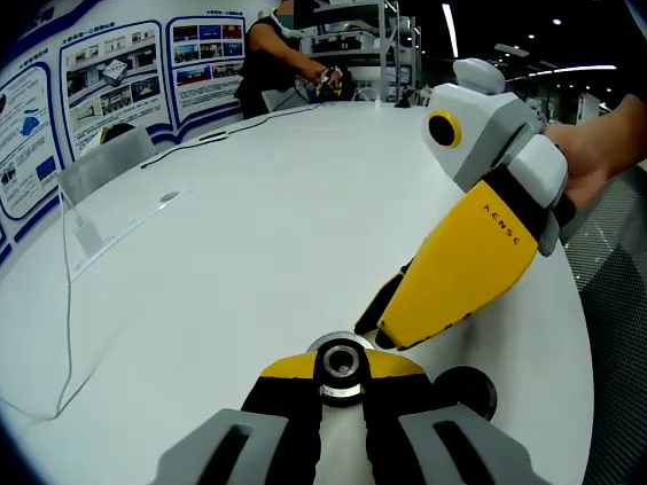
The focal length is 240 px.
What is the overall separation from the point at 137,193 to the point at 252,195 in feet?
1.149

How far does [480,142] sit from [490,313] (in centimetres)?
12.6

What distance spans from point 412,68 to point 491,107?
3.544m

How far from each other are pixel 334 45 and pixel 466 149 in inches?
100.89

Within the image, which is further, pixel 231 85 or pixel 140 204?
pixel 231 85

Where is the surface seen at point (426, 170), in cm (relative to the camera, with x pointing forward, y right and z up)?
(37.3, 17.3, 12.3)

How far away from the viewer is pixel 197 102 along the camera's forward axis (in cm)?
177.8

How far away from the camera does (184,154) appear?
65.7 centimetres

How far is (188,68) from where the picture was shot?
1513 millimetres

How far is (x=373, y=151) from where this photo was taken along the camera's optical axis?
46.0cm

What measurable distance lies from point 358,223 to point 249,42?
4.581 ft

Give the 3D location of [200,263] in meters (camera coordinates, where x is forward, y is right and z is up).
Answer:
(0.226, -0.127, -0.021)

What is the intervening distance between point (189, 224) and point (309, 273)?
195 millimetres

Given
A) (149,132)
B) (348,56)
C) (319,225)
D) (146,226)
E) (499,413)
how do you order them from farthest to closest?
(348,56) > (149,132) > (146,226) > (319,225) > (499,413)

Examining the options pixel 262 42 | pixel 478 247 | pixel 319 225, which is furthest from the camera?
pixel 262 42

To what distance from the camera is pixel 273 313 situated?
17.4 centimetres

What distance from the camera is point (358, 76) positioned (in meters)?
2.587

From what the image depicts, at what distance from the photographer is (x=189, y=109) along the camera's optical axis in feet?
5.709

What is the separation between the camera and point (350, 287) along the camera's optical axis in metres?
0.188

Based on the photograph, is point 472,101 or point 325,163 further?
point 325,163

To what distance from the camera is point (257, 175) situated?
39.8cm

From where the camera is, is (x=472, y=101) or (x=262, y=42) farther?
(x=262, y=42)

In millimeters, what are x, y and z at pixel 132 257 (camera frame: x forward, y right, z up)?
(243, -249, -19)
